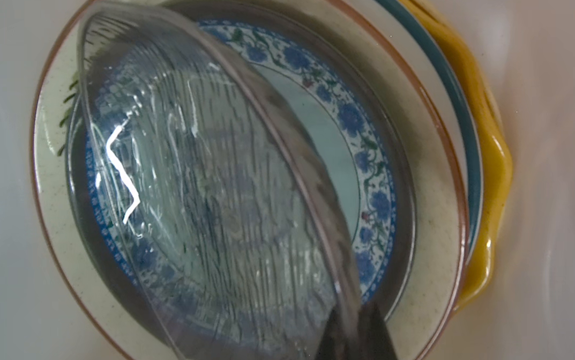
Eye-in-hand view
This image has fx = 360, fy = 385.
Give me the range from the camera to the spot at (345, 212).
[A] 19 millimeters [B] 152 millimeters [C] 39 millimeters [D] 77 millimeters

[B] 152 millimeters

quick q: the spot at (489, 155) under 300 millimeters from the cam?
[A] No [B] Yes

[B] Yes

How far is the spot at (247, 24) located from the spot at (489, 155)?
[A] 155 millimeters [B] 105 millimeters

[B] 105 millimeters

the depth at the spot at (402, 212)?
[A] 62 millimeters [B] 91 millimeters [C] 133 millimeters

[C] 133 millimeters

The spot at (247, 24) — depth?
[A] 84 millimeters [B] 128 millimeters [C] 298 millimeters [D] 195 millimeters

[B] 128 millimeters

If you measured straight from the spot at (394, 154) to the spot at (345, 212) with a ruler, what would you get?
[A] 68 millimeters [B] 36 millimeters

[B] 36 millimeters

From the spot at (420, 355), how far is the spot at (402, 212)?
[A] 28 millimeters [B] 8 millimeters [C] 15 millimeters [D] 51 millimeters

[D] 51 millimeters

